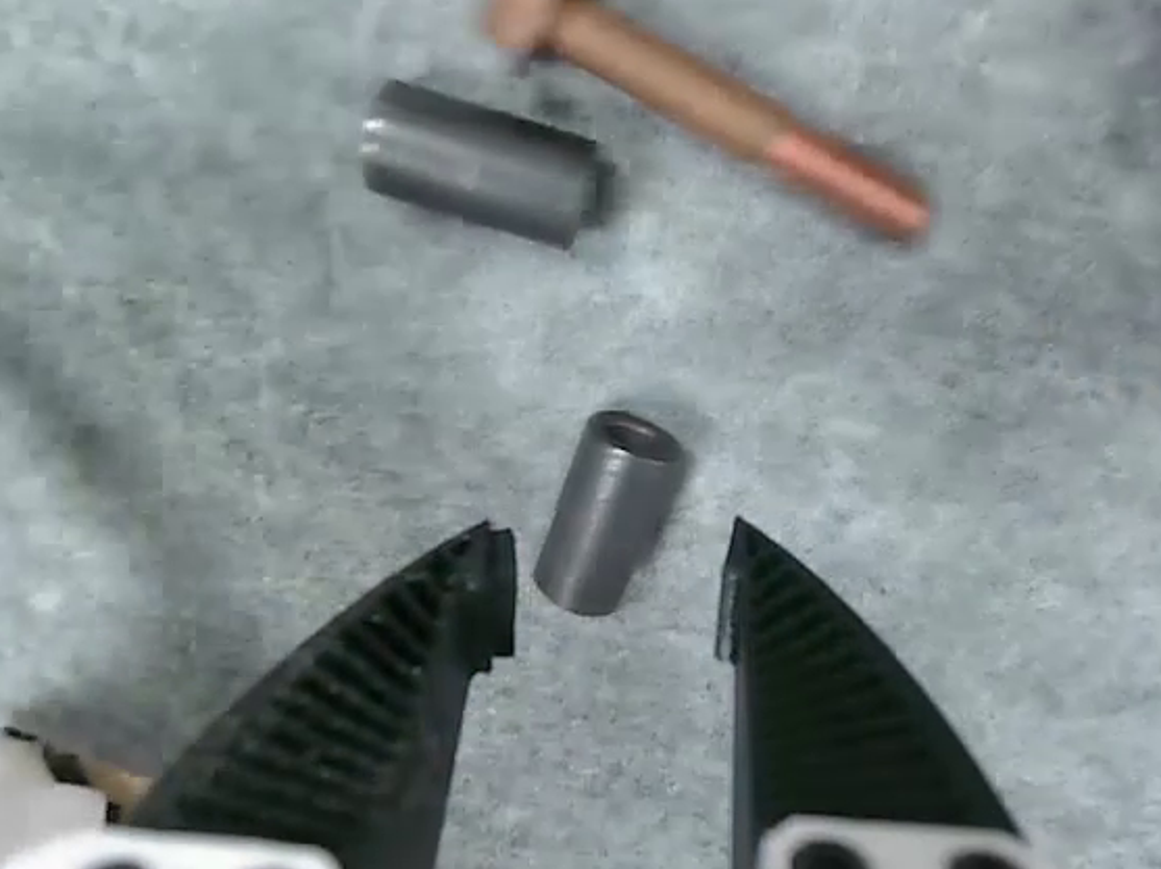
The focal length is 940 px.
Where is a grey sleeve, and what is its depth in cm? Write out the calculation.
Location: (609, 513)
Edge pixels: (575, 614), (645, 422)
Span in the image = sqrt((645 - 575)^2 + (614 - 422)^2) = 204 px
Physical span ≈ 3.7 cm
Depth = focal length * physical span / span in the image = 940 * 3.7 / 204 = 17.0 cm
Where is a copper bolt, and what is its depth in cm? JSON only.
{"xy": [701, 88], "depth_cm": 13.8}
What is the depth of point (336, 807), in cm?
8.6
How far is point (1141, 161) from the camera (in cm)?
14.5
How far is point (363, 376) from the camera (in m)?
0.17
